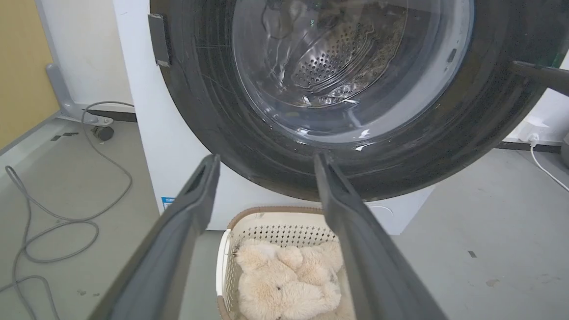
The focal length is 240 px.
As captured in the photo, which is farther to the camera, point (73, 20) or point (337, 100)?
point (73, 20)

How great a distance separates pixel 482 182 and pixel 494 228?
0.249 m

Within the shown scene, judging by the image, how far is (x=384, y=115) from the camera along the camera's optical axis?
1.441 feet

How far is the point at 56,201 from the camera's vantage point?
0.614 m

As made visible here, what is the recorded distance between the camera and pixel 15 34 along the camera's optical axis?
59.8 cm

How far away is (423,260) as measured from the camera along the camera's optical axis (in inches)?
25.28

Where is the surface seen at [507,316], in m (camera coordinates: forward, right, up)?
(0.552, 0.513, -0.362)

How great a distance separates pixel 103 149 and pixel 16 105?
27.1 cm

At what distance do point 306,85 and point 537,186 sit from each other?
3.809ft

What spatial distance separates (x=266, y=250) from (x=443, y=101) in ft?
1.332

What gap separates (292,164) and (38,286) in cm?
58.3

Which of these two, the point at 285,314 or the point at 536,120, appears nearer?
the point at 285,314

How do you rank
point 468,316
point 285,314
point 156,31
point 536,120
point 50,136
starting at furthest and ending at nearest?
point 536,120, point 50,136, point 468,316, point 285,314, point 156,31

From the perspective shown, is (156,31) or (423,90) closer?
(156,31)

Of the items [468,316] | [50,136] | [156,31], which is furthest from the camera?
[50,136]

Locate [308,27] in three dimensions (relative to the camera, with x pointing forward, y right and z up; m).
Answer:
(0.367, 0.038, 0.209)

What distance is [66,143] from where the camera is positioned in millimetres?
805

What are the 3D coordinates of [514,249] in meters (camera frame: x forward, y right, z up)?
(0.711, 0.678, -0.263)

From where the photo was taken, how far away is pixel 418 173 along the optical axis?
0.430 meters

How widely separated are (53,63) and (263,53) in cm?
86.8

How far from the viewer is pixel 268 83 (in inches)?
15.93

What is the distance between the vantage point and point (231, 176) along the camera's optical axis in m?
0.476

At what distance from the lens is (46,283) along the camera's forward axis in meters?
0.458
